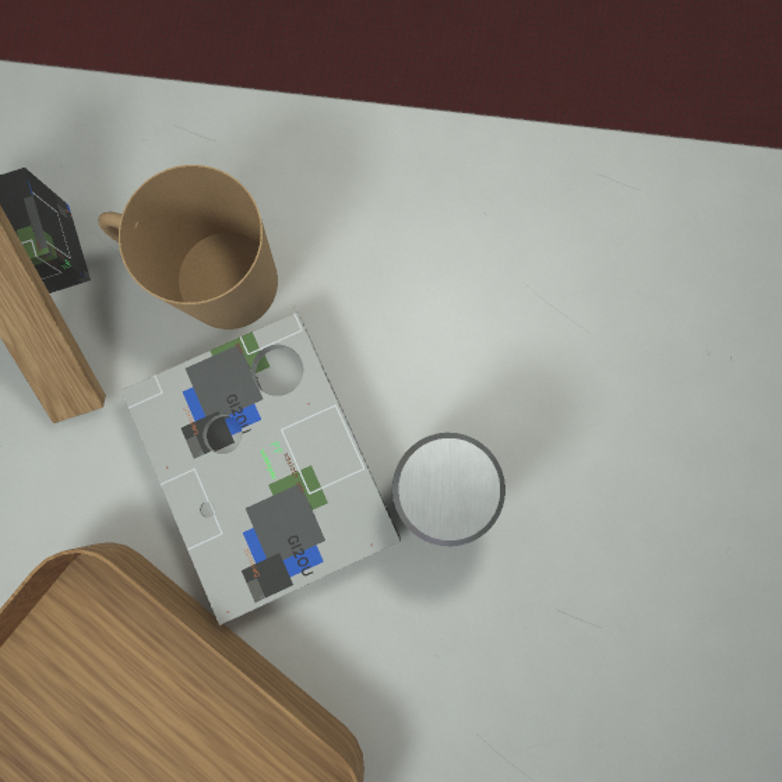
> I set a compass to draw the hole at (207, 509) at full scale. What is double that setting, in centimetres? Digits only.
1.2
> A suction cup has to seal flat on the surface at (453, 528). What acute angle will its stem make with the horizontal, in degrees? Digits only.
90
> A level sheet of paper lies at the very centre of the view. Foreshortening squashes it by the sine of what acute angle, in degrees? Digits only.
83
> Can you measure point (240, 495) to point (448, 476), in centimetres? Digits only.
16.5
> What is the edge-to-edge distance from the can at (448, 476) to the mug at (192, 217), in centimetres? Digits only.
15.4
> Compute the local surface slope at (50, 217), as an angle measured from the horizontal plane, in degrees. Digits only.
90
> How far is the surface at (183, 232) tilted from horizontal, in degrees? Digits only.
86
